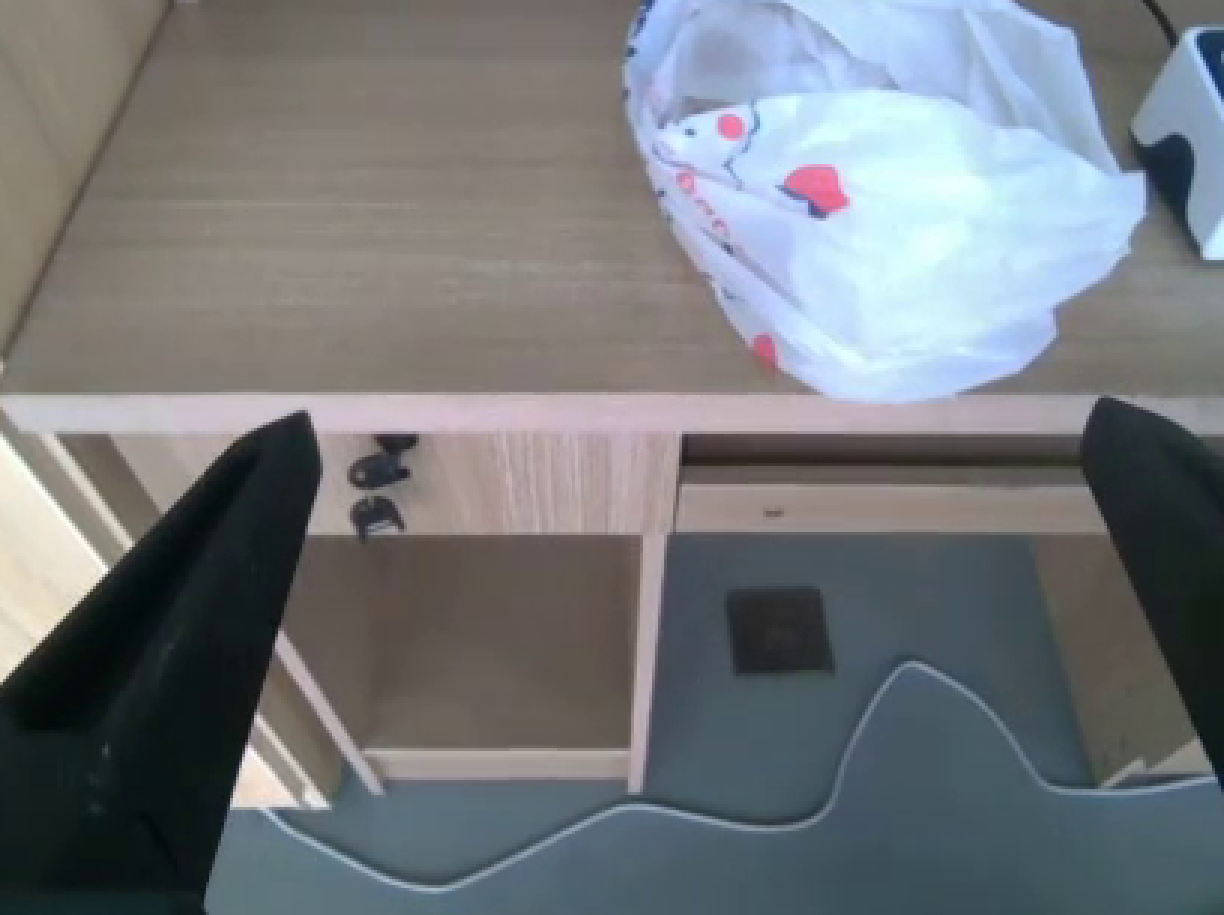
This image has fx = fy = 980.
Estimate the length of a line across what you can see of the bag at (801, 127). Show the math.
True size ≈ 24.2 cm
Opposite edges: (632, 29), (1079, 290)
Size in the image = sqrt((1079 - 632)^2 + (290 - 29)^2) = 518 px
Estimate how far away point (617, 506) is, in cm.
54.6
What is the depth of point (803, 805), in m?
1.01
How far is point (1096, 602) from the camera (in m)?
1.02
